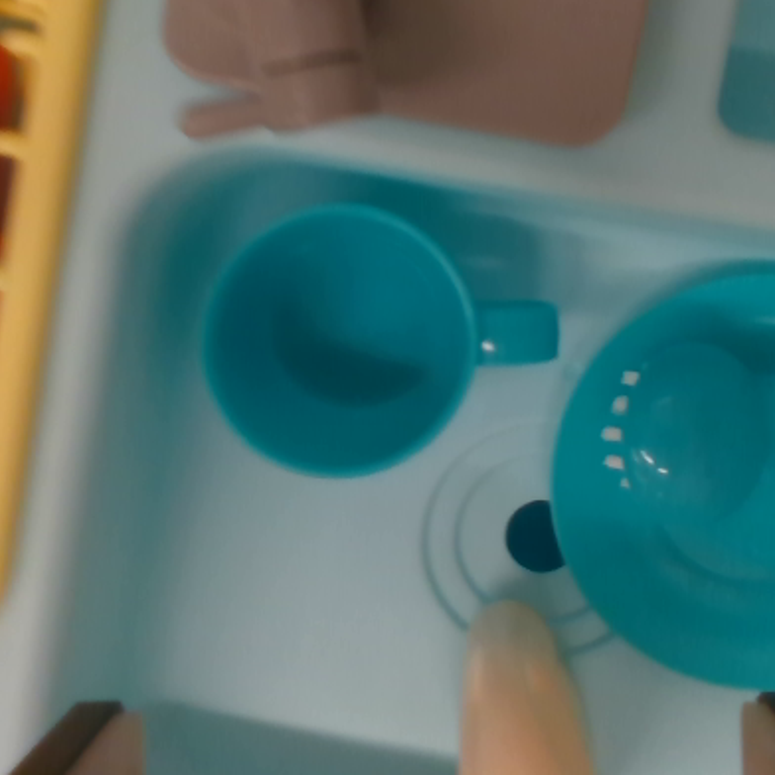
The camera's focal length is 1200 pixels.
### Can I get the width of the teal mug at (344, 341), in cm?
That'd be about 5.8 cm.

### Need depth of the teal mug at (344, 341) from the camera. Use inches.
Roughly 11.6 in from the viewpoint.

